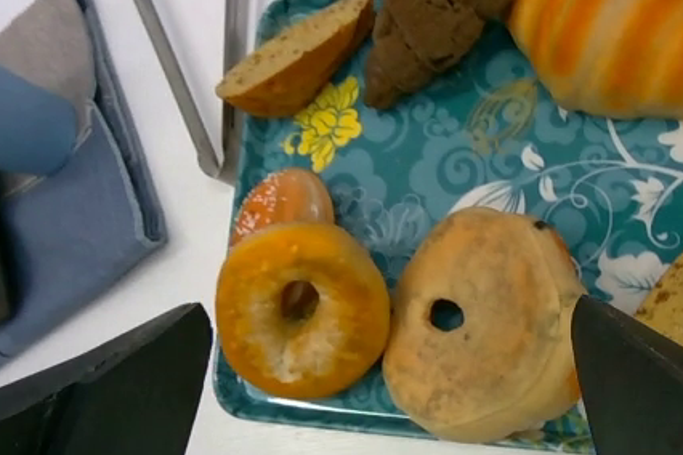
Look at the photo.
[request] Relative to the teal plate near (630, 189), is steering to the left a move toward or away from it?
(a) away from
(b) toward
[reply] (a) away from
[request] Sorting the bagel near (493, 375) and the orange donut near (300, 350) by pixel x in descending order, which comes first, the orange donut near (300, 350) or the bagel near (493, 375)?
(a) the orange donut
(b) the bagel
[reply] (b) the bagel
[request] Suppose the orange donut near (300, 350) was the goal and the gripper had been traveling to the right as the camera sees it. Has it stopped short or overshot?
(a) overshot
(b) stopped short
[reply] (a) overshot
